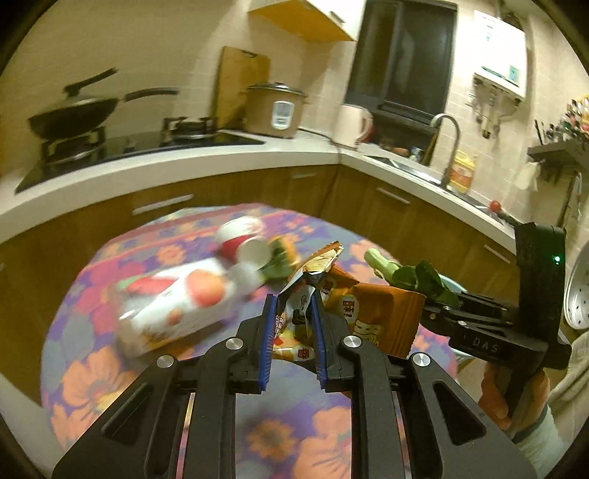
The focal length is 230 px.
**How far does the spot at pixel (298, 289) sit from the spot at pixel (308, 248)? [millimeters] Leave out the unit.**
291

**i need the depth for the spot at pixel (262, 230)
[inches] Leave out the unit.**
13.2

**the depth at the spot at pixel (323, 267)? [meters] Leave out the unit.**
0.129

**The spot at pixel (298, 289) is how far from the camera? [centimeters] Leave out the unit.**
12.4

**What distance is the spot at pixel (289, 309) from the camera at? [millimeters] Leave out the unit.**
122

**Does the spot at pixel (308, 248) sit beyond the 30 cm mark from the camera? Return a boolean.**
True

